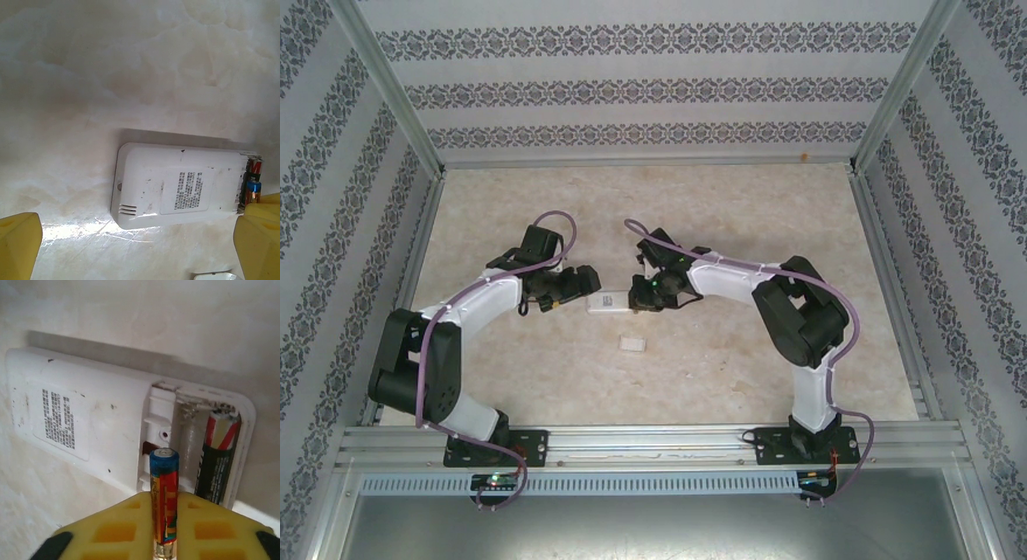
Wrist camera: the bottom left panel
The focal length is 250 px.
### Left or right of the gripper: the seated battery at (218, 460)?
Right

